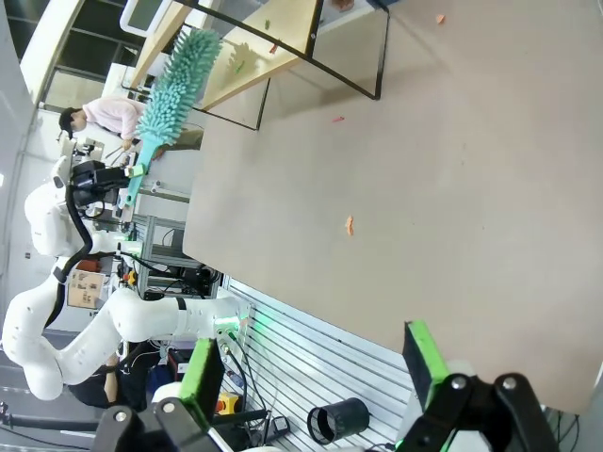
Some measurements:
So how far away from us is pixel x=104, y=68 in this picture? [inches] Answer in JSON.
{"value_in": 162.9}
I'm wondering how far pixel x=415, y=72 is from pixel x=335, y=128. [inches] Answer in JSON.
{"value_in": 7.2}
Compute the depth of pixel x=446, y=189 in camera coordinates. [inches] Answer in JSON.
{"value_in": 16.2}
